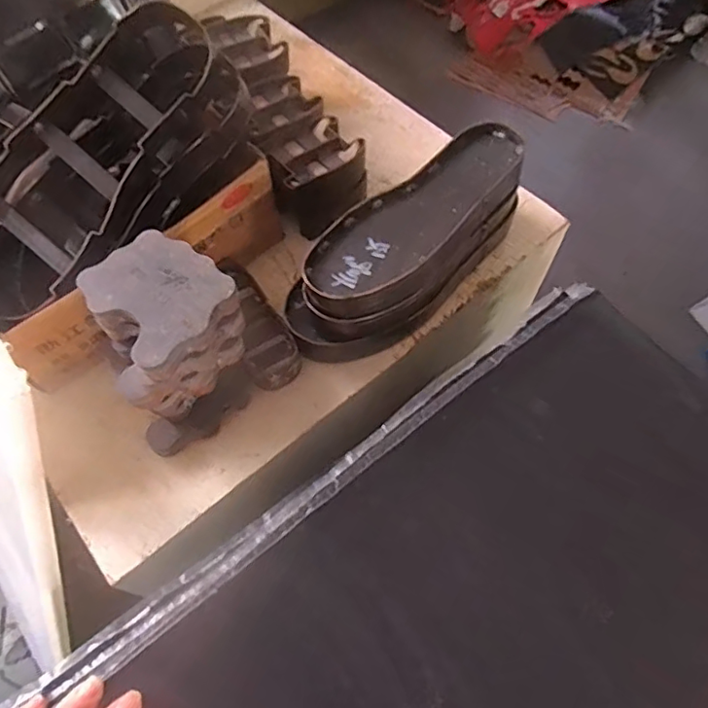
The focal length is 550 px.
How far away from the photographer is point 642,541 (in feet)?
1.278

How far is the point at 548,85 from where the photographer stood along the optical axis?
5.974 ft

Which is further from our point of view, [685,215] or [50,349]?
[685,215]

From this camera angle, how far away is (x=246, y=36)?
651 millimetres

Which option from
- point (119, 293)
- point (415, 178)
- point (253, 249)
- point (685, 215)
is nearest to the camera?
point (119, 293)

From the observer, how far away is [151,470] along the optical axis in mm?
478

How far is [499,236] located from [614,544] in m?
0.326

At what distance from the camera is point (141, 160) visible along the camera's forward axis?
0.438m

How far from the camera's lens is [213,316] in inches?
15.22

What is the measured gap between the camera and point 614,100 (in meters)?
1.774

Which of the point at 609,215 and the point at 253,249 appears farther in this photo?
the point at 609,215

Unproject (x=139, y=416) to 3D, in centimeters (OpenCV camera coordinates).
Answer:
(-19.2, 5.6, 49.8)

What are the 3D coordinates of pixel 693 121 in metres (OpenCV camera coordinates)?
(1.052, -0.721, 1.718)

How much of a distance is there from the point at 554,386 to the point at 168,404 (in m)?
0.308

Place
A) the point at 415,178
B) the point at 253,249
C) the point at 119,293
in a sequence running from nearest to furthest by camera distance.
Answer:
the point at 119,293 < the point at 415,178 < the point at 253,249

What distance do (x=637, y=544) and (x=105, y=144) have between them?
1.770 ft

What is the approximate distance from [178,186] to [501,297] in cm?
34.1

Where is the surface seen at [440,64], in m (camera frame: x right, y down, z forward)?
(0.317, -1.065, 2.043)

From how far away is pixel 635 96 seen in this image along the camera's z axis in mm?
1755

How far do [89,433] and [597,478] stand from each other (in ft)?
1.395

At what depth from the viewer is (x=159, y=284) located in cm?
39.0

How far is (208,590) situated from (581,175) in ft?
6.086

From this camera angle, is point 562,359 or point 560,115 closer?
point 562,359
